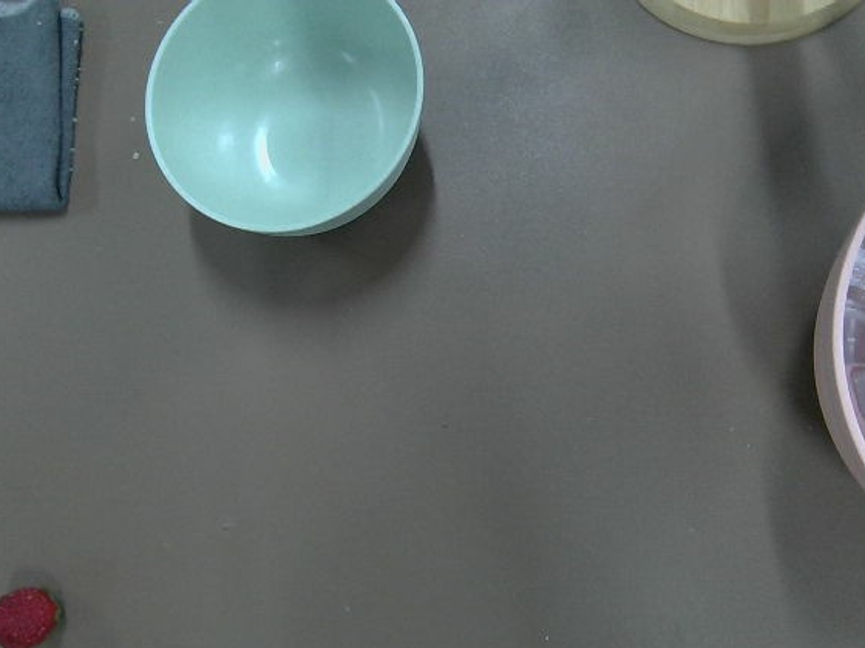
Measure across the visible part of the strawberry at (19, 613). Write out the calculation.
Actual span ≈ 3.3 cm
Endpoints: (2, 596), (46, 639)
Span in the image = sqrt((46 - 2)^2 + (639 - 596)^2) = 62 px
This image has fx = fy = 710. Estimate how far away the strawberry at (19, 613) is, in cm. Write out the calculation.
Distance = focal length * actual span / span in the image = 710 * 3.3 / 62 = 37.8 cm
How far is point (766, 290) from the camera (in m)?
0.349
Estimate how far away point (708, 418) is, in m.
0.347
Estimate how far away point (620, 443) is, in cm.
35.2
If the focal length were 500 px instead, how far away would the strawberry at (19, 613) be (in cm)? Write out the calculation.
Distance = focal length * actual span / span in the image = 500 * 3.3 / 62 = 26.6 cm
